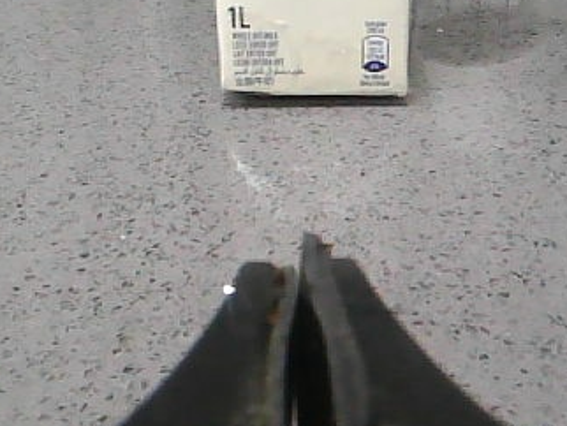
> What distance is the spot at pixel (534, 16) from the camera at, in cm?
Roughly 42.1 cm.
> am i right that the spot at pixel (351, 356) is further from camera than the spot at pixel (492, 315)
No.
> Tell me how far into the scene the spot at pixel (516, 95) sits, measured from the camera. (in cm)
Roughly 34.4 cm.
> Is the spot at pixel (99, 164) nearer the camera than the spot at pixel (472, 326), or is it the reverse?
The spot at pixel (472, 326).
